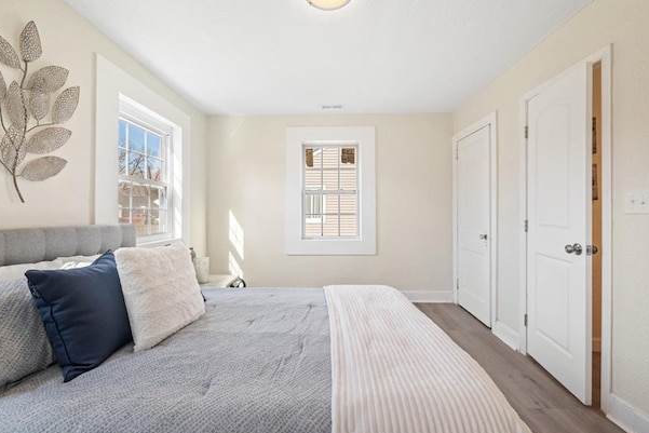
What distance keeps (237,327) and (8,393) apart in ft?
2.38

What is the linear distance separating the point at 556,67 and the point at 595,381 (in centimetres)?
212

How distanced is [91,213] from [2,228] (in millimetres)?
504

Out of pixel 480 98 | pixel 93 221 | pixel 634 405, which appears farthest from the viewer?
pixel 480 98

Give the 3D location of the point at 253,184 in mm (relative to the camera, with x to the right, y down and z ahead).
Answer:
(-892, -410, 3480)

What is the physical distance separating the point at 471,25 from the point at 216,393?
2.38m

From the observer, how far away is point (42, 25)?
1481 mm

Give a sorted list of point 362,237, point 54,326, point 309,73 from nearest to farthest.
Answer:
point 54,326
point 309,73
point 362,237

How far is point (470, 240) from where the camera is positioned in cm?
307

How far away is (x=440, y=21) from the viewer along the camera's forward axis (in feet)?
5.75

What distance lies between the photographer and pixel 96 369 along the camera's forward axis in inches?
37.2

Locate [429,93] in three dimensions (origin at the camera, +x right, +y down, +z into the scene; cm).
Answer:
(107, -127, 285)

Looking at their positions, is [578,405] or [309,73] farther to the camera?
[309,73]

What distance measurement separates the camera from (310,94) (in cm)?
283

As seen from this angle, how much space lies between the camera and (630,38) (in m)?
1.44

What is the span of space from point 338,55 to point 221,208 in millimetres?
2263

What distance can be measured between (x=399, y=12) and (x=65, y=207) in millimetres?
2299

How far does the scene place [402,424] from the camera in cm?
74

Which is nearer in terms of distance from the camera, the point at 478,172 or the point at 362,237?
the point at 478,172

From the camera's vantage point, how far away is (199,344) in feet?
3.73

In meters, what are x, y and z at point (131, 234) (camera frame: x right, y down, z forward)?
(-1.40, 0.13, 2.02)

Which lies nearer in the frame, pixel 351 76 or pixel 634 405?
pixel 634 405

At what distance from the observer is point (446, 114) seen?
345 centimetres
